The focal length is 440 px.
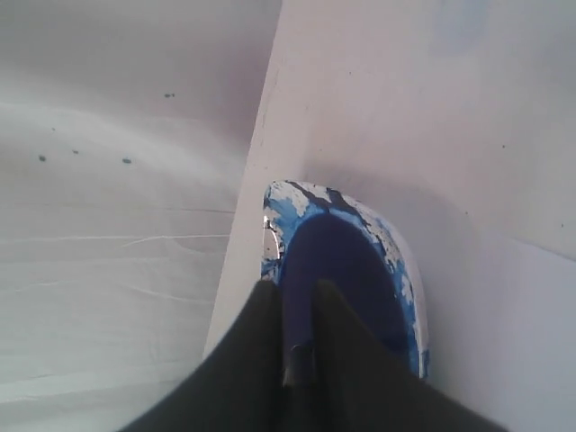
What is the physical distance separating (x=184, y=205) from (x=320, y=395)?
2.041 ft

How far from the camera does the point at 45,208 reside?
0.632 m

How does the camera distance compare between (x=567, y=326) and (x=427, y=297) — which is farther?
(x=427, y=297)

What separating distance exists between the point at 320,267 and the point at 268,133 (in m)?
0.199

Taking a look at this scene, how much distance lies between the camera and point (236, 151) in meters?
0.647

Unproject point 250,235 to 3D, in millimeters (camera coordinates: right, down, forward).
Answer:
(-44, 47, 536)

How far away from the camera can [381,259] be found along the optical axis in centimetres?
26.2

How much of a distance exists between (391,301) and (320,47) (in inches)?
8.86

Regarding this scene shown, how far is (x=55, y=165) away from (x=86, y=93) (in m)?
0.118

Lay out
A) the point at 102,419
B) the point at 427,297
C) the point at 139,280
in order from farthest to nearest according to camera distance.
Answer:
the point at 102,419 > the point at 139,280 > the point at 427,297

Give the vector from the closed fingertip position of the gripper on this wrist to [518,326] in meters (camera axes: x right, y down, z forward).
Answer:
(0.094, 0.020, 0.065)

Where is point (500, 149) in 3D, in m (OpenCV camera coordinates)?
(0.095, -0.021, 0.198)

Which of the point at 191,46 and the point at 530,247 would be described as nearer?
the point at 530,247

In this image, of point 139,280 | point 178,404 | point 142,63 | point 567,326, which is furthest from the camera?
point 139,280

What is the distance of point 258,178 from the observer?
1.686ft

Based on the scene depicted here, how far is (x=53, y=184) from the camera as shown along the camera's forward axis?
61.8 cm

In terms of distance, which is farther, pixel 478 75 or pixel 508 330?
pixel 478 75

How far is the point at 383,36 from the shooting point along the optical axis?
0.288 m

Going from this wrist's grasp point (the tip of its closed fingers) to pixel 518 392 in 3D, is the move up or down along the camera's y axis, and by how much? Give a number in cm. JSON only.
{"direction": "down", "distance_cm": 4.7}

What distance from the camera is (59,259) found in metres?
0.682

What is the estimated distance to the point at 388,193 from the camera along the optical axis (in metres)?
0.274

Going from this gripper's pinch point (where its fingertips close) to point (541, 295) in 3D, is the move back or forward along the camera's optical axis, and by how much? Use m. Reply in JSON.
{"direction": "forward", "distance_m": 0.056}

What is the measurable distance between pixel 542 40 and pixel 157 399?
3.196 feet

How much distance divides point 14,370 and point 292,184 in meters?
0.706

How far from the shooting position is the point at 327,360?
0.290 ft

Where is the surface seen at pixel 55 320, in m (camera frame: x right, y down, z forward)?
(-0.384, 0.206, 0.743)

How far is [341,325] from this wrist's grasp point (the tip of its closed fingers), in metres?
0.031
